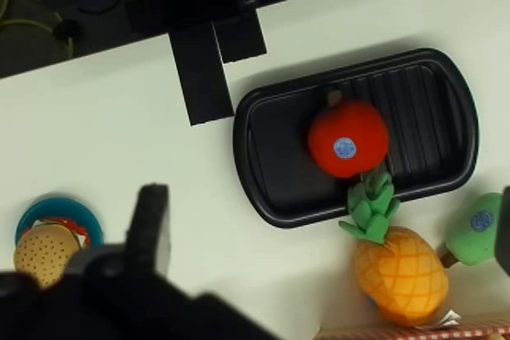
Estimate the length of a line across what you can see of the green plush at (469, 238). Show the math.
Physical size ≈ 6.8 cm
Edges: (466, 265), (475, 201)
Size in the image = √((475 − 466)² + (265 − 201)²) = 65 px
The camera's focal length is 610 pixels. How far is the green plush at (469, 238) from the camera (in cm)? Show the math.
Depth = focal length × physical size / size in the image = 610 × 6.8 / 65 = 63.8 cm
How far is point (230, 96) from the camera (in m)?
0.669
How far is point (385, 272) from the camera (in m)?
0.604
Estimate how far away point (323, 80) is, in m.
0.648
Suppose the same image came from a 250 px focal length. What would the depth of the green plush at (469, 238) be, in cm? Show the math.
Depth = focal length × physical size / size in the image = 250 × 6.8 / 65 = 26.2 cm
